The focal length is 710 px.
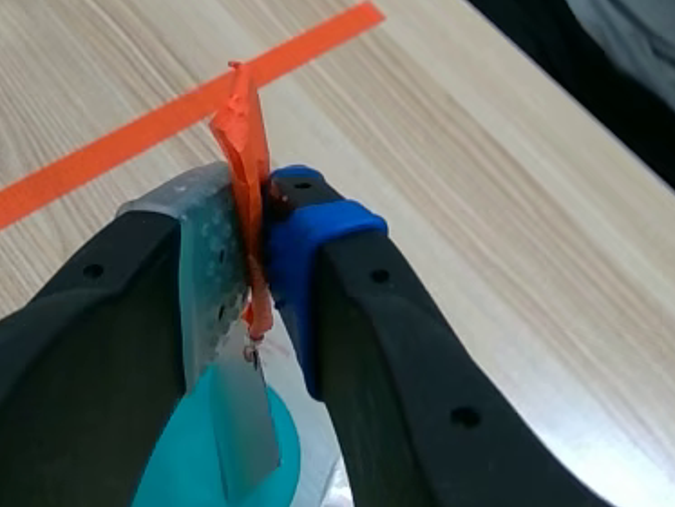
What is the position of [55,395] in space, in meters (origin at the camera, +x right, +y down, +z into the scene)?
(-0.029, 0.015, 0.075)

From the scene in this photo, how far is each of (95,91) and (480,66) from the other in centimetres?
24.5

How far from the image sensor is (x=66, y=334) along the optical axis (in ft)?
0.250

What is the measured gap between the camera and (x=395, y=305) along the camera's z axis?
0.084 metres

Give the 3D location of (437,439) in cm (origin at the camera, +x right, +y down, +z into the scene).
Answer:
(0.9, 1.7, 6.6)

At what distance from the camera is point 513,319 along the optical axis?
0.388 m

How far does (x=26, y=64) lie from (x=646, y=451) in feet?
1.292

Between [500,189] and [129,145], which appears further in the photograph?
[500,189]

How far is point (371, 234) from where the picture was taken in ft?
0.336

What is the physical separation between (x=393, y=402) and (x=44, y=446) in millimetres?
36

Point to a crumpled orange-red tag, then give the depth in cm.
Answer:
[243,138], 11.4 cm

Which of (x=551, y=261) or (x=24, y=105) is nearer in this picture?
(x=24, y=105)

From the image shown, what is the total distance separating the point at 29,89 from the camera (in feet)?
1.256

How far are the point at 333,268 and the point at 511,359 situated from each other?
303 mm

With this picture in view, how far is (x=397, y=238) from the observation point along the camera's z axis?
0.393 meters

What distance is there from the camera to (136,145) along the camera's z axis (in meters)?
0.382

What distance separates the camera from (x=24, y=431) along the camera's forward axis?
0.070 m

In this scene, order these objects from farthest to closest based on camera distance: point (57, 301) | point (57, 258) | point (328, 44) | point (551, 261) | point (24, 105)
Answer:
point (328, 44)
point (551, 261)
point (24, 105)
point (57, 258)
point (57, 301)
